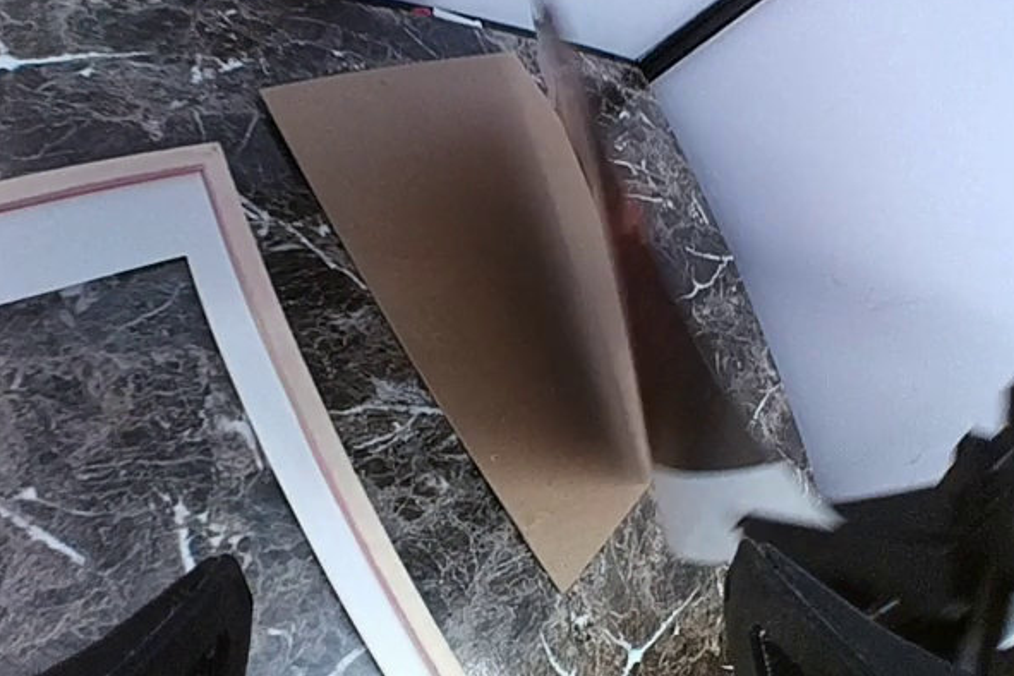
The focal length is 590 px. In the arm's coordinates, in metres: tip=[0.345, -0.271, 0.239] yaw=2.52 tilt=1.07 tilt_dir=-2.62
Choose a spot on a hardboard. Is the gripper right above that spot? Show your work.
Hardboard: at (440, 165)
Spot straight below the gripper: (218, 570)
Offset right in the picture: about 0.122 m
Offset up in the picture: about 0.302 m
Picture right, in the arm's axes = (cos(yaw), sin(yaw)) = (cos(2.52), sin(2.52)) = (-0.813, 0.582)
Picture up, in the arm's axes = (-sin(yaw), cos(yaw)) = (-0.582, -0.813)
Move = offset right * picture right + offset up * picture up = 0.122 * (-0.813, 0.582) + 0.302 * (-0.582, -0.813) = (-0.275, -0.175) m
New position = tip + move = (0.345, -0.271) + (-0.275, -0.175) = (0.070, -0.446) m
Distance to move = sqrt((-0.275)^2 + (-0.175)^2) = 0.326 m
Lined up (within 0.02 m)? 0.326 >= 0.02, so no
